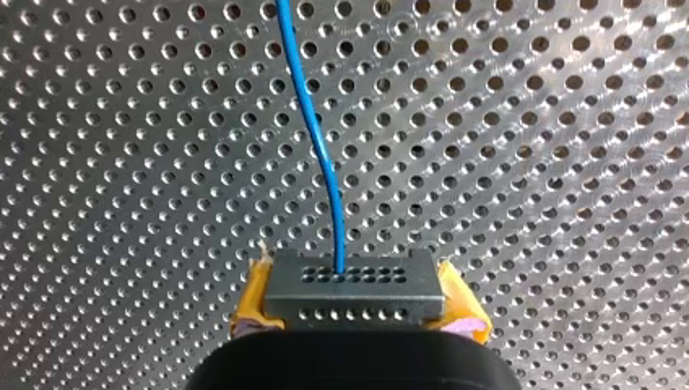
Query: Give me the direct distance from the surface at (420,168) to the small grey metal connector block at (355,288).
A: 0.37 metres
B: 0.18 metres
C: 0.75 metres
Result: B
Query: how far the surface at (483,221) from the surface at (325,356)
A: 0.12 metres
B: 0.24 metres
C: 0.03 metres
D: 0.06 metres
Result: B
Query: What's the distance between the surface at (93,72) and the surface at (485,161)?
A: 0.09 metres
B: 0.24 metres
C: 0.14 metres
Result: B
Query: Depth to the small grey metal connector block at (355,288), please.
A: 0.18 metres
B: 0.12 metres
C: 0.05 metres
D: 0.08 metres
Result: B
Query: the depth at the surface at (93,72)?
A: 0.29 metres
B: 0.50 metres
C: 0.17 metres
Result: A
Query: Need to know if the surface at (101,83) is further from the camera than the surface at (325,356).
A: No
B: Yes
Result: B
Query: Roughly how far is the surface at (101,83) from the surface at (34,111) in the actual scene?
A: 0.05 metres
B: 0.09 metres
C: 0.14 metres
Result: A
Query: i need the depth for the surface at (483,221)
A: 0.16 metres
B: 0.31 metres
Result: B
